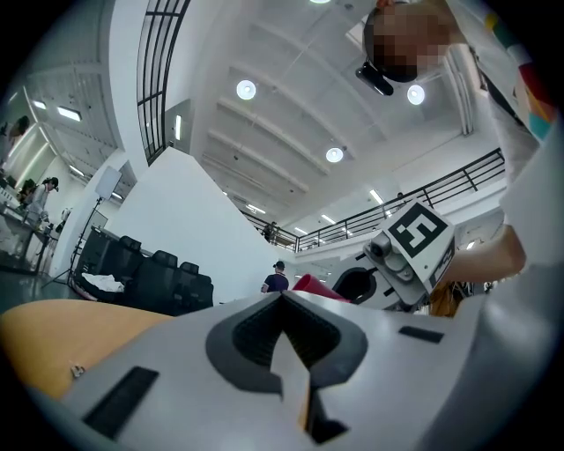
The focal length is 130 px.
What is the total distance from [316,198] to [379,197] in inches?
114.76

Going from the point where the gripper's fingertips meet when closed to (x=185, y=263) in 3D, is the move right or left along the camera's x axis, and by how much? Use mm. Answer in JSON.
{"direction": "left", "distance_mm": 1696}

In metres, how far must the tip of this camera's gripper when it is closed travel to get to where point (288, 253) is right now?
6.238

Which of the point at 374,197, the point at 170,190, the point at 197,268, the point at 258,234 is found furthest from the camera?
the point at 374,197

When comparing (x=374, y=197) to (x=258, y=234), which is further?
(x=374, y=197)

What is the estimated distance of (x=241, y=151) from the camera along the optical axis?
5.330 m

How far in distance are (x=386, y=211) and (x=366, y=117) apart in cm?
341.8

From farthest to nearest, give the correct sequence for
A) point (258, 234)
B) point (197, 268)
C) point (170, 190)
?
point (258, 234) → point (170, 190) → point (197, 268)

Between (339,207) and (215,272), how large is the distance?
233.18 inches

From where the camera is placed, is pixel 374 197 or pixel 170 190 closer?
pixel 170 190

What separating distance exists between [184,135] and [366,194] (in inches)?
307.10

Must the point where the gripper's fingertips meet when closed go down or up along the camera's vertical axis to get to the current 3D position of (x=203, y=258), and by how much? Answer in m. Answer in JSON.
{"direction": "down", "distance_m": 0.692}

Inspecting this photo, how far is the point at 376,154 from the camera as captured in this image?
4128 mm

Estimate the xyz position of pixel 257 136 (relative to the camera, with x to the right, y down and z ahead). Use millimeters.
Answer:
(-982, -3651, 4890)

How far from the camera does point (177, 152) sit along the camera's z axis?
2856 mm

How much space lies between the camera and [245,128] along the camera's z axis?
180.51 inches

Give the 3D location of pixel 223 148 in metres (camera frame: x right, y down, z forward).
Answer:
(-2.695, -3.557, 5.400)

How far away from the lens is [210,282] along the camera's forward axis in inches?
97.73

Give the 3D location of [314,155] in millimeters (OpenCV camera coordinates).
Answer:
(1415, -3012, 5297)

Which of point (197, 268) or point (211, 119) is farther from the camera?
point (211, 119)

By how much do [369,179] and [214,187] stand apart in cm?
531.7

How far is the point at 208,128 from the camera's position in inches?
174.60

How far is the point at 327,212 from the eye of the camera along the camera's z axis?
6.773 m

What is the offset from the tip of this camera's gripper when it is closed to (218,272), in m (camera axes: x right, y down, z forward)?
(-1.446, 1.036, 2.652)

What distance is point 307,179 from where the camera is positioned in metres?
6.429

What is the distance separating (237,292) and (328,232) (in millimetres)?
4691

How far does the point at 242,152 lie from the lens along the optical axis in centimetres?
537.4
